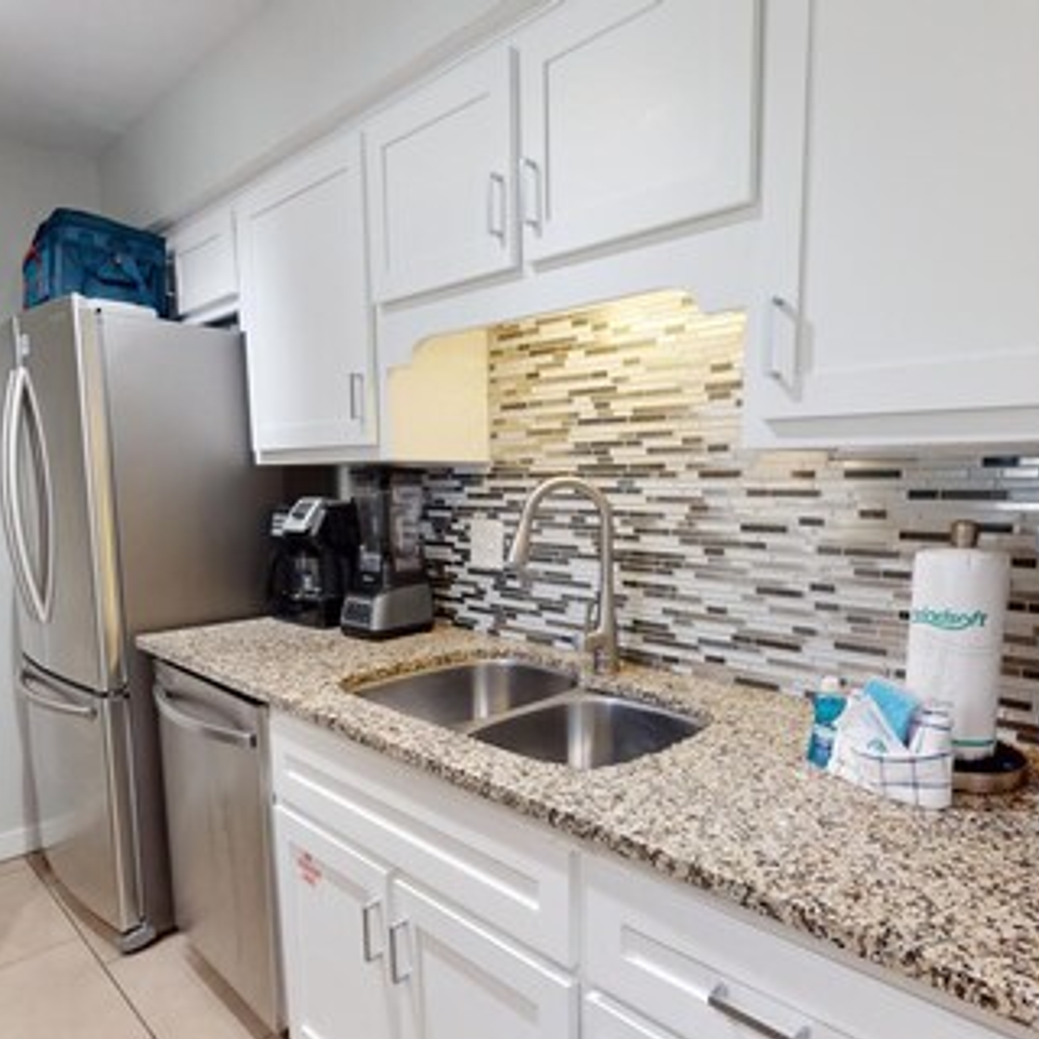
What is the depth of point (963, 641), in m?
1.01
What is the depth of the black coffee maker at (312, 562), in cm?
210.0
